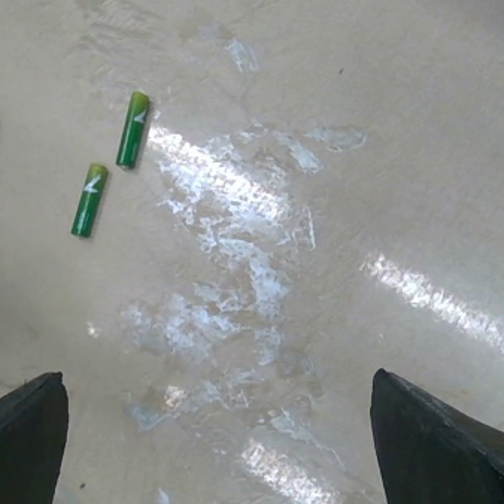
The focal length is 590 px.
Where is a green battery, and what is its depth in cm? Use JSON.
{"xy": [136, 120], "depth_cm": 33.7}
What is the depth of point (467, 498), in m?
0.09
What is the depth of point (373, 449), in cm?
30.1
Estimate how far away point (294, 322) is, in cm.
31.5
